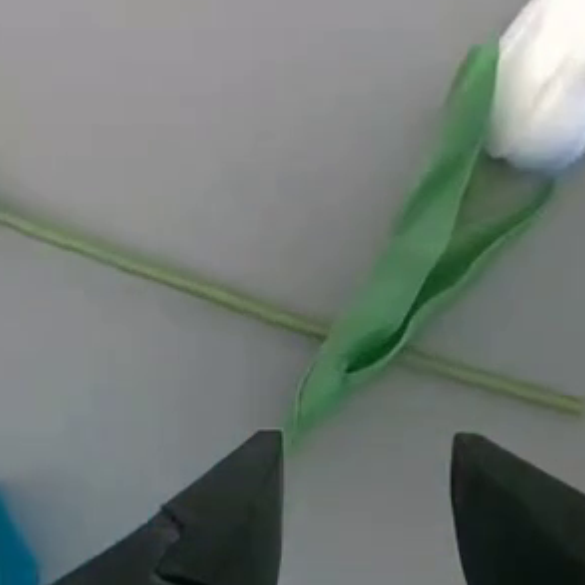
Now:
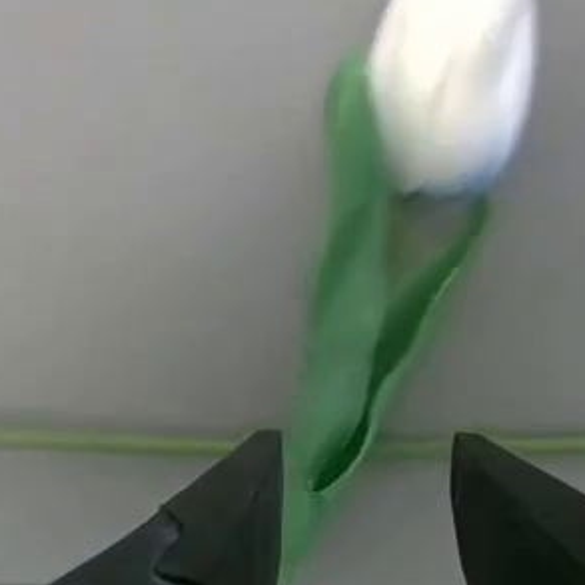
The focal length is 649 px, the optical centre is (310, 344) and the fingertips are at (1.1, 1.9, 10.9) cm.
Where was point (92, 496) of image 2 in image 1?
[171, 329]
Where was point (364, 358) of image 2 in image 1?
[418, 278]
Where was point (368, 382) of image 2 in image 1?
[414, 299]
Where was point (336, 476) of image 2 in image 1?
[367, 364]
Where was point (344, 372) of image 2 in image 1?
[398, 284]
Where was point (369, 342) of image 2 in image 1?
[427, 268]
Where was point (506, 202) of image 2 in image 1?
[569, 189]
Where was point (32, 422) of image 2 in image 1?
[142, 253]
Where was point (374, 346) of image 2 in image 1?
[428, 272]
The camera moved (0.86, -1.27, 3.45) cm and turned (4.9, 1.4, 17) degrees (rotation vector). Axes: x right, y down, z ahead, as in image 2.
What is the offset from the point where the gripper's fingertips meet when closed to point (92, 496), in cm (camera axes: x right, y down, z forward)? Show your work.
Match in image 1: (171, 329)
Lens distortion: small
Without the rotation = (171, 329) rotated by (-4.9, -1.4, -17) degrees = (164, 428)
Disparity in x = 164 - 92 = 72 px
Pixels from centre = 164 - 310 = -146 px
Depth = (focal length * move right - pixels from centre * move ahead) / disparity = (649 * 0.86 - (-146) * 3.45) / 72 = (558.14 - (-503.7)) / 72 = 1061.84 / 72 = 14.7 cm
Right of the camera = (x - centre x) * depth / focal length = (92 - 310) * 14.7 / 649 = -4.9 cm
Down from the camera = (y - centre y) * depth / focal length = (496 - 344) * 14.7 / 649 = 3.4 cm
Offset = (right, down, depth) - fingertips = (-4.9, 3.4, 14.7) - (1.1, 1.9, 10.9) = (-6.0, 1.5, 3.8) cm
Is that point where the fingertips would close? no
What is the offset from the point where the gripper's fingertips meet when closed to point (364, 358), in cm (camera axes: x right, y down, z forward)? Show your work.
Match in image 1: (418, 278)
Lens distortion: small
Without the rotation = (418, 278) rotated by (-4.9, -1.4, -17) degrees = (386, 307)
Disparity in y = 307 - 358 = -51 px
Pixels from centre = 307 - 344 = -37 px
Depth = (focal length * move down - pixels from centre * move ahead) / disparity = (649 * (-1.27) - (-37) * 3.45) / (-51) = (-824.23 - (-127.65)) / (-51) = -696.58 / (-51) = 13.7 cm
Right of the camera = (x - centre x) * depth / focal length = (364 - 310) * 13.7 / 649 = 1.1 cm
Down from the camera = (y - centre y) * depth / focal length = (358 - 344) * 13.7 / 649 = 0.3 cm
Offset = (right, down, depth) - fingertips = (1.1, 0.3, 13.7) - (1.1, 1.9, 10.9) = (0.0, -1.6, 2.8) cm
Is that point where the fingertips would close? no
